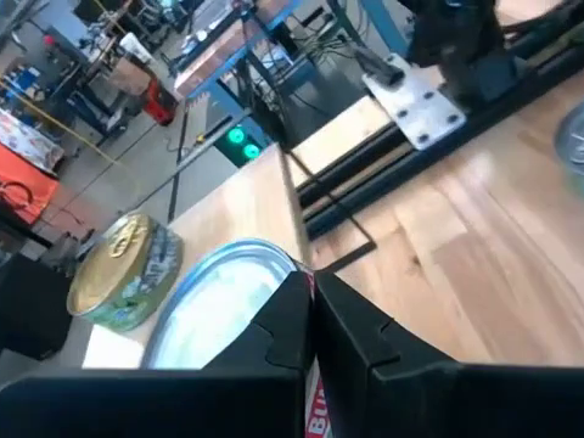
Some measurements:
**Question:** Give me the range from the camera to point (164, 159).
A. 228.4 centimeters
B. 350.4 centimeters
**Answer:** B

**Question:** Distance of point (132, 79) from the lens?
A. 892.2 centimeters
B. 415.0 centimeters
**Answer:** B

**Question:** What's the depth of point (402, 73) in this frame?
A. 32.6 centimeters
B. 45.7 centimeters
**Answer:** B

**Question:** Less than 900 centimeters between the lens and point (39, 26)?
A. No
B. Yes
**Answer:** B

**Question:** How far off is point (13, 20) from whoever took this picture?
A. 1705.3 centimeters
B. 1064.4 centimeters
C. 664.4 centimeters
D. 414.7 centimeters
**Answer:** D

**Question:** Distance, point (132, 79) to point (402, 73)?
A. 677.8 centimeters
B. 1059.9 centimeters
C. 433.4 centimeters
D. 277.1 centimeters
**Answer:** C

